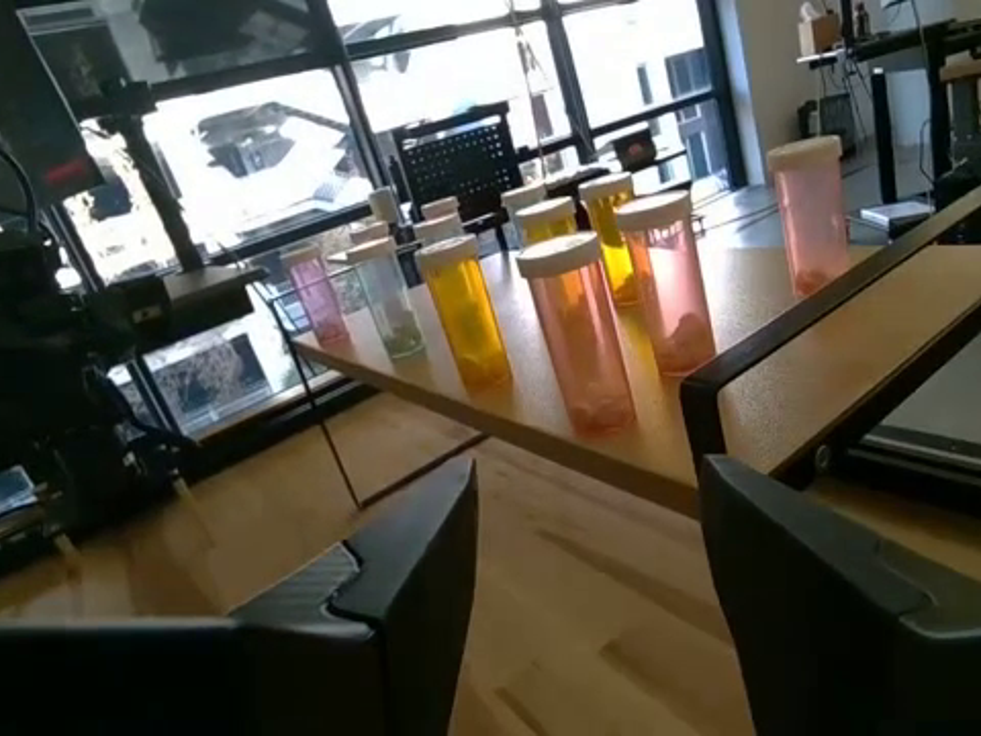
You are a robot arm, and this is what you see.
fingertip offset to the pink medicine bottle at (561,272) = 0 centimeters left / 1 centimeter up / 10 centimeters forward
